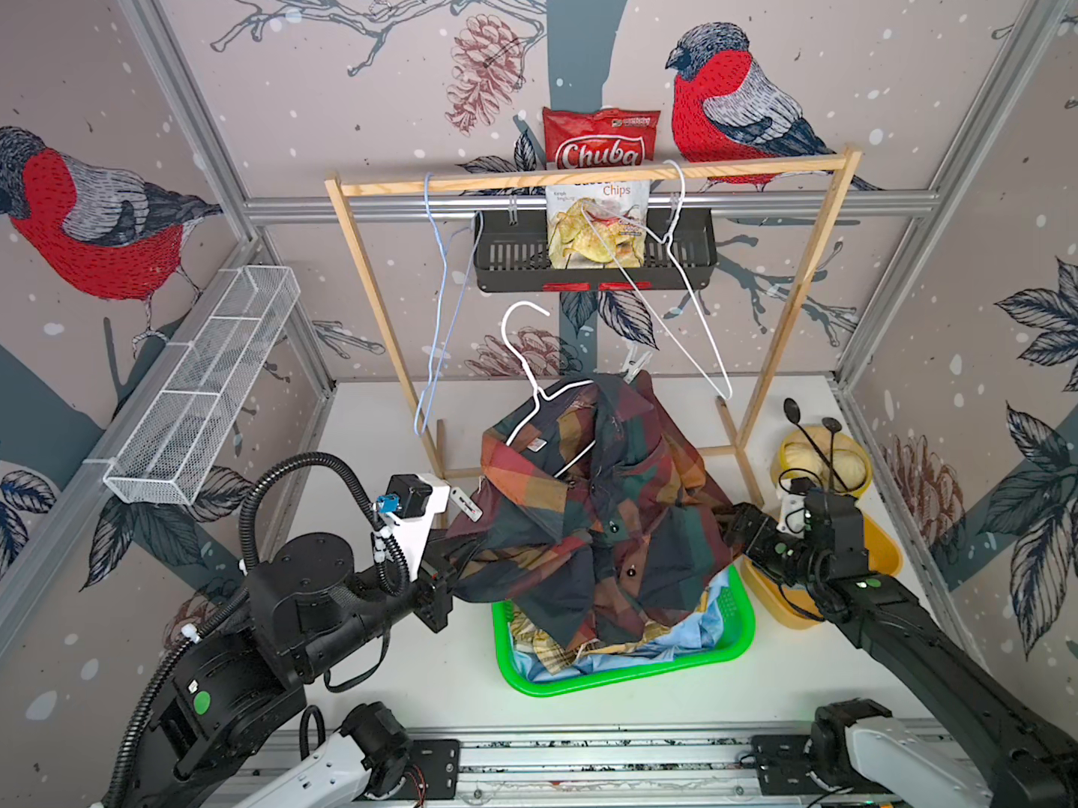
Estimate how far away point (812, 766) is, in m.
0.731
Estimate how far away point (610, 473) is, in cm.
73.2
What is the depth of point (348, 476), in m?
0.428
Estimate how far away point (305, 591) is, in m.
0.390
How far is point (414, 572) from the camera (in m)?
0.495
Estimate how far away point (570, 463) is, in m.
0.666
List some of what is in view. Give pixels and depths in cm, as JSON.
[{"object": "wooden clothes rack", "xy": [427, 436], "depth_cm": 96.3}, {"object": "white wire mesh basket", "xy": [184, 410], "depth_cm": 76.4}]
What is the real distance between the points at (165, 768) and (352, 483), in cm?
23.4
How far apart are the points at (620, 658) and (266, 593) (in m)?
0.531
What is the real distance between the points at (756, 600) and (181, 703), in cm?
79.4
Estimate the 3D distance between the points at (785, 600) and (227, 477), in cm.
90.3
